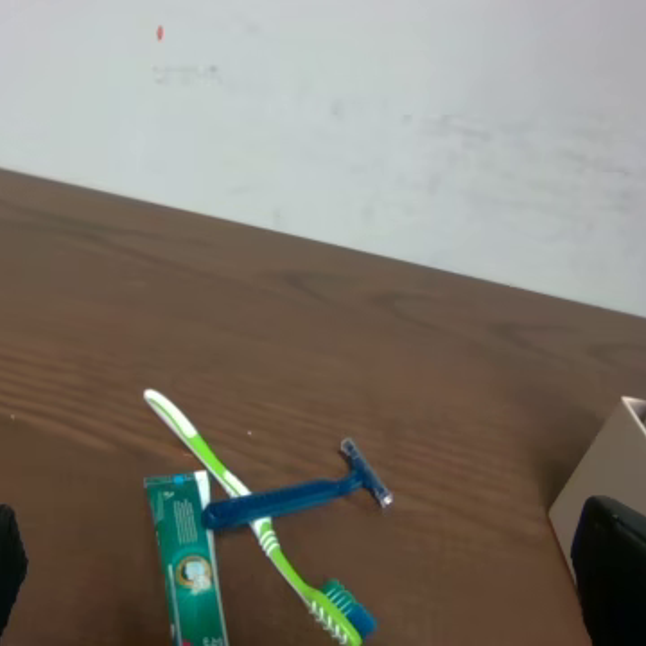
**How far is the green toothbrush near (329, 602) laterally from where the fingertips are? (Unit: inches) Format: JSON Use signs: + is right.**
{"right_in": 0.8}

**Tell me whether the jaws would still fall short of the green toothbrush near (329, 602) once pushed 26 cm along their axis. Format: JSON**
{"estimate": false}

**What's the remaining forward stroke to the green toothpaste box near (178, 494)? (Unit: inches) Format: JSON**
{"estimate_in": 6.0}

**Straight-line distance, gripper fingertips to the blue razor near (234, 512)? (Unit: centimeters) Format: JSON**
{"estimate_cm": 20.0}

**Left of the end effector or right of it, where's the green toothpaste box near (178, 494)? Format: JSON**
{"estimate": "left"}

